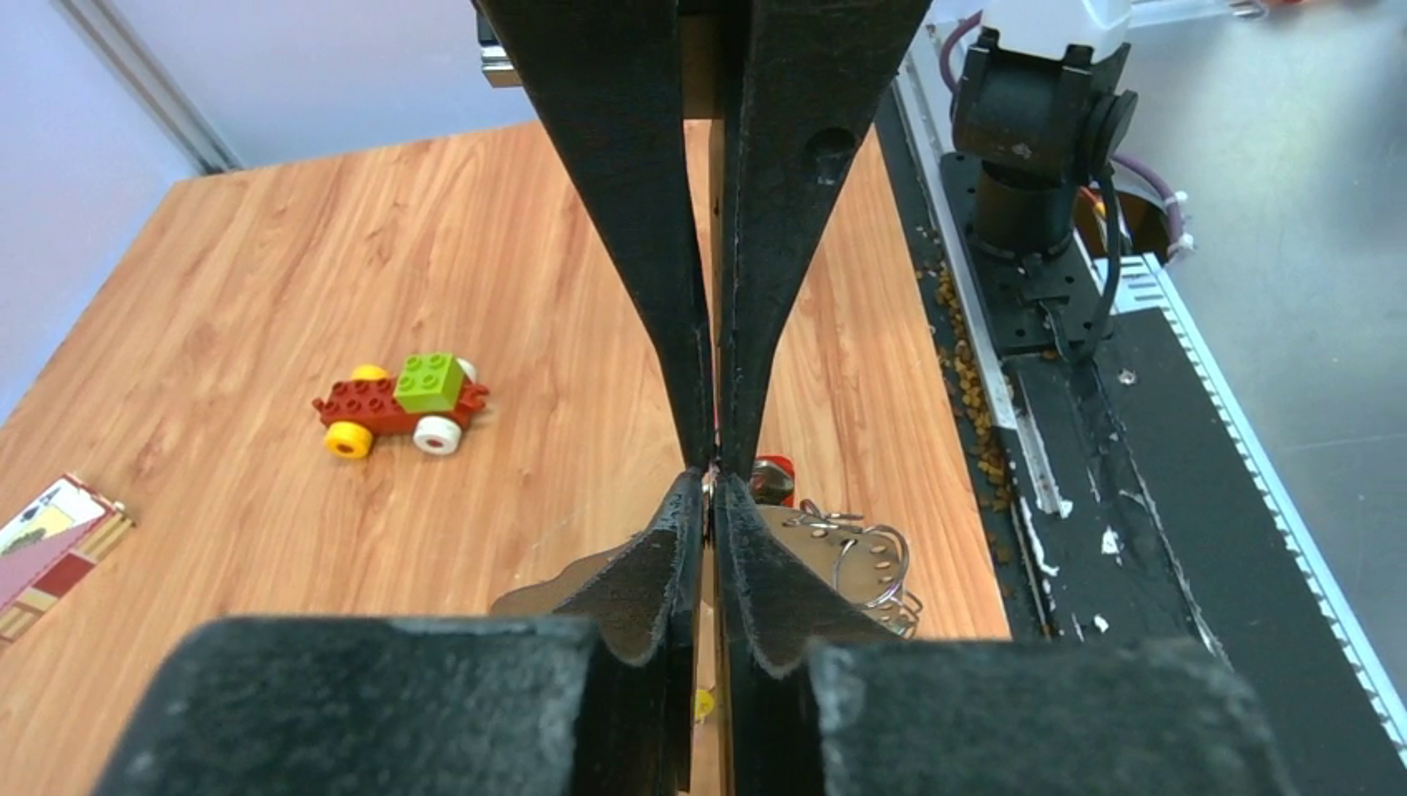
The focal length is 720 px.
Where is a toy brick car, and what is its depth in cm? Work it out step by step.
Pixel: (405, 405)
Edge pixels: (316, 408), (483, 402)
Span in pixels = √((483 - 316)² + (408 - 402)²) = 167 px
Physical span ≈ 11.1 cm
Depth = focal length × physical span / span in pixels = 720 × 11.1 / 167 = 47.9 cm
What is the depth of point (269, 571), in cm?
43.4
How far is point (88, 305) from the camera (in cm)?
63.0
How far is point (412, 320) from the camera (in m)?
0.549
